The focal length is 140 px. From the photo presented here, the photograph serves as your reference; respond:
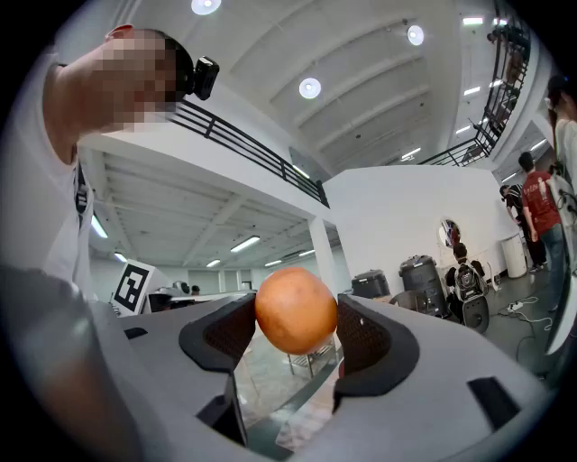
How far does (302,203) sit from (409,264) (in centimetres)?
191.6

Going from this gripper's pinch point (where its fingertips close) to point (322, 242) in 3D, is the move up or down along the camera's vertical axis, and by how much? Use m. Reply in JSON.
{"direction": "down", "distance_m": 0.173}

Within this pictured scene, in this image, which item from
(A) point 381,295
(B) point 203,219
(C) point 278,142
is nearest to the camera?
(A) point 381,295

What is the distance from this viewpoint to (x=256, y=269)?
634.3 centimetres

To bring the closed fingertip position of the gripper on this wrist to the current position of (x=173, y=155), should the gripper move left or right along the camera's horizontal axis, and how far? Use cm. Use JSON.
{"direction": "left", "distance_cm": 100.4}

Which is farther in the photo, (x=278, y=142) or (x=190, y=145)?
(x=278, y=142)

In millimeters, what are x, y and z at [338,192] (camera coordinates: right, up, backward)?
(1164, 934, -3284)

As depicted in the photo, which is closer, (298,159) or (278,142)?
(278,142)

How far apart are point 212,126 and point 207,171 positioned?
3.166 ft

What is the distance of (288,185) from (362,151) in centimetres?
543.7

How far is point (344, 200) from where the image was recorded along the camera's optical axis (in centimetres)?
313.9

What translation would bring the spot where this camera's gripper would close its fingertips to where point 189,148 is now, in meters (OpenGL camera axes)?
(-0.964, 0.820, -0.885)

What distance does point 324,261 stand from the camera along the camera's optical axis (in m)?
2.26

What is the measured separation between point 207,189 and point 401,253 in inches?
133.85

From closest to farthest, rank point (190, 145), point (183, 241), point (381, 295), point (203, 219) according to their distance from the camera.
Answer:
point (190, 145)
point (381, 295)
point (203, 219)
point (183, 241)

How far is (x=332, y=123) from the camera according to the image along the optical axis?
13.837 feet

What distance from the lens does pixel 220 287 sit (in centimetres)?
511.4

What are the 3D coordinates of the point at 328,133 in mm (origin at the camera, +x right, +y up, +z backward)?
(1419, 3764, -4626)

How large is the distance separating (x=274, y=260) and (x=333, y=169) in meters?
5.10

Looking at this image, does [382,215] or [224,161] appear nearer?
[224,161]

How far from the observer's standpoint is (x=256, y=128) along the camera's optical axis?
104.13 inches

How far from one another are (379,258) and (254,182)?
2.60 metres

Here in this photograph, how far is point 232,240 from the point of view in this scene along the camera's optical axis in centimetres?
340.0

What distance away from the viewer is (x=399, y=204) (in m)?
2.30

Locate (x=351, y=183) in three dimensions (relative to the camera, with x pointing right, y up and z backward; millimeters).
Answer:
(1434, 1124, -3088)

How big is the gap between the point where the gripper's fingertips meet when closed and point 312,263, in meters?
5.93

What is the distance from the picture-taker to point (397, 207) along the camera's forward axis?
7.639 feet
